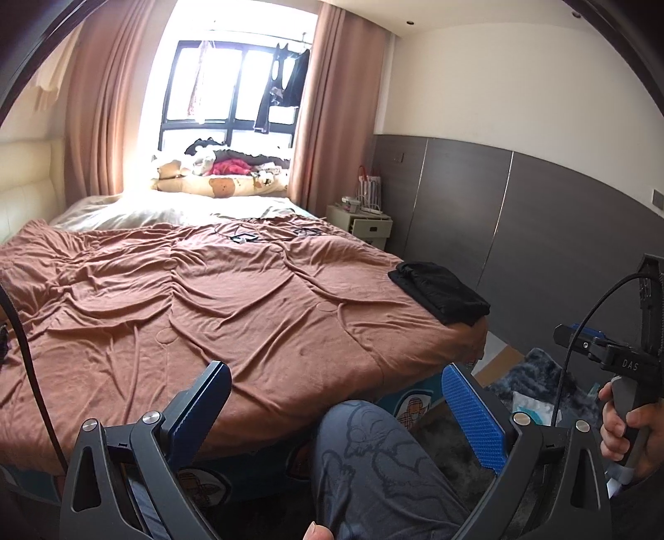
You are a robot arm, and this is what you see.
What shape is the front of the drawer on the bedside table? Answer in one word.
Rectangular

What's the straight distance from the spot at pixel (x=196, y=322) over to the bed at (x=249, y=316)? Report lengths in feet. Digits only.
0.4

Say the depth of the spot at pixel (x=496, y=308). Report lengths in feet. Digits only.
4.5

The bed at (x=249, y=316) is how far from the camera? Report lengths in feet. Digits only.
1.9

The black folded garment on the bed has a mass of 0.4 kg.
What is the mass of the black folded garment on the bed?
0.4 kg

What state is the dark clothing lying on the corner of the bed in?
Folded

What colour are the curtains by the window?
The curtains are a dusty pink.

